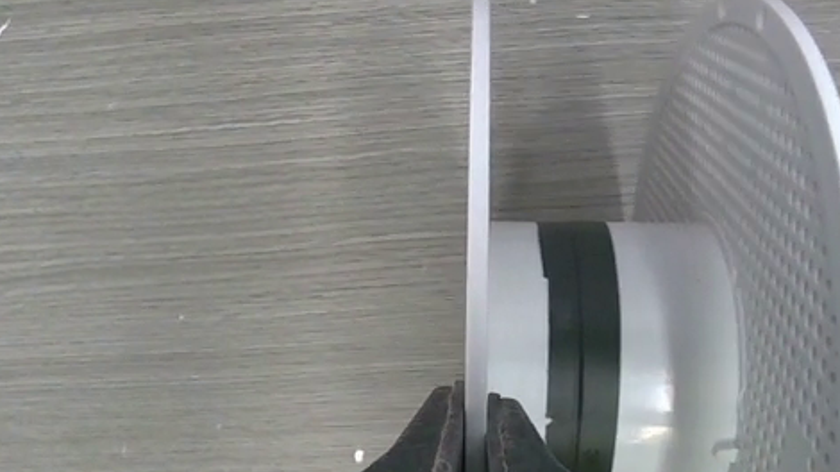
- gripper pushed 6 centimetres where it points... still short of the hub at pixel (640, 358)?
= No
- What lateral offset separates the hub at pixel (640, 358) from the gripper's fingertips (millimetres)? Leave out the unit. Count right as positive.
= 39
